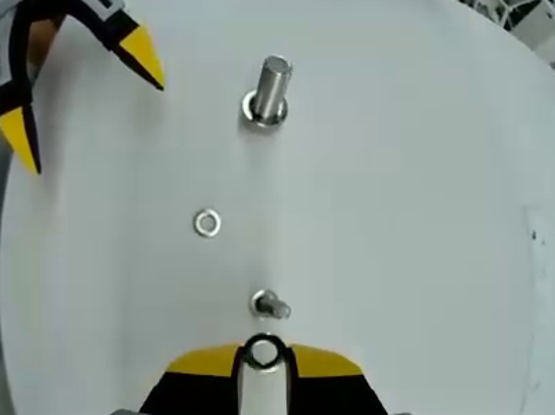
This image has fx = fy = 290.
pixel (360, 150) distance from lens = 24.3 cm
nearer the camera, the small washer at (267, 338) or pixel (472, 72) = The small washer at (267, 338)
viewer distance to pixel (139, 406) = 15.7 cm
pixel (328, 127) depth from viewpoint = 24.3 cm
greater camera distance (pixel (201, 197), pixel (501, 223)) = Pixel (501, 223)
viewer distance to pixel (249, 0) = 27.1 cm
